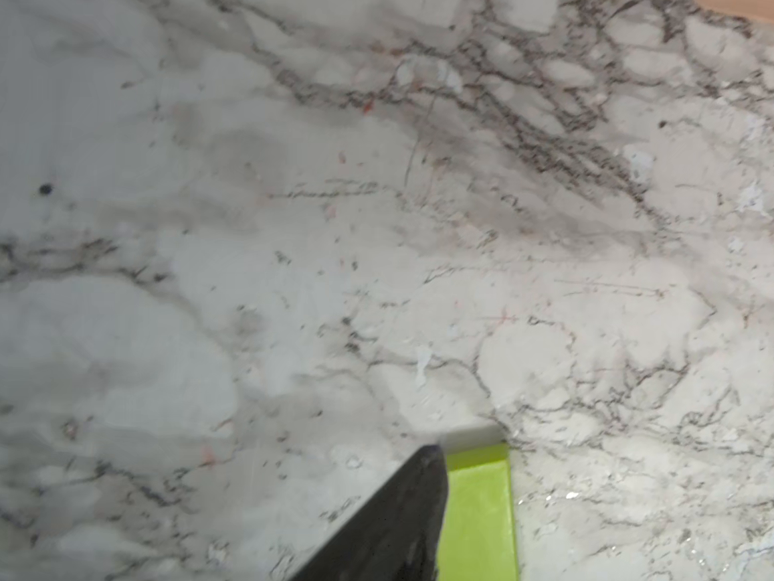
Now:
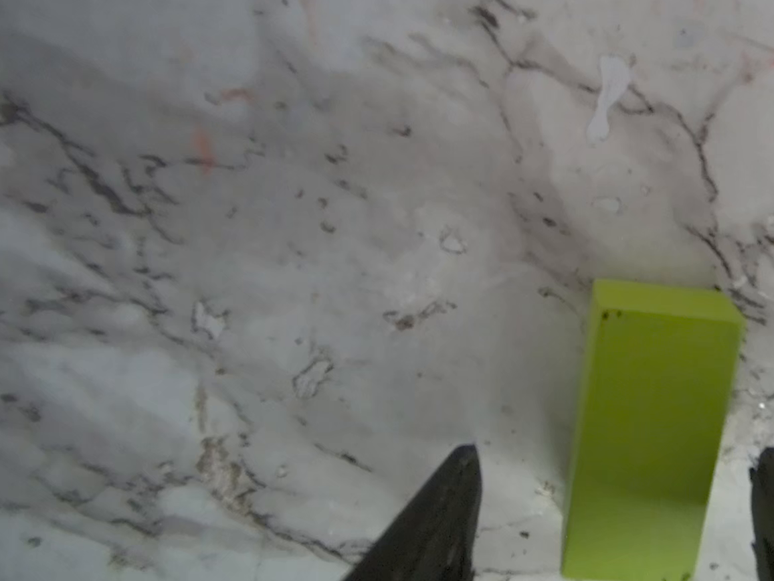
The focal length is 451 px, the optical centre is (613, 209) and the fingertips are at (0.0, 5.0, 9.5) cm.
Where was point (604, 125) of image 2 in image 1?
[423, 378]
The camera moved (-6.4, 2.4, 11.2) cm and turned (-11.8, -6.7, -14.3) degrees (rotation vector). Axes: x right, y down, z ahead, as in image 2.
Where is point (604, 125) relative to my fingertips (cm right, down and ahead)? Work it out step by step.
In image 1: (423, 378)
Lens distortion: small
Without the rotation = (423, 378) rotated by (11.8, 6.7, 14.3) degrees = (467, 234)
Parallax in x = 467 - 604 = -137 px
Pixels from centre = 467 - 613 = -146 px
Depth = (focal length × move right - pixels from centre × move ahead) / parallax = (451 × (-6.4) - (-146) × 11.2) / (-137) = (-2886.4 - (-1635.2)) / (-137) = -1251.2 / (-137) = 9.1 cm
Right of the camera = (x - centre x) × depth / focal length = (604 - 613) × 9.1 / 451 = -0.2 cm
Down from the camera = (y - centre y) × depth / focal length = (125 - 209) × 9.1 / 451 = -1.7 cm
Offset = (right, down, depth) - fingertips = (-0.2, -1.7, 9.1) - (0.0, 5.0, 9.5) = (-0.2, -6.7, -0.4) cm
Between the fingers? no
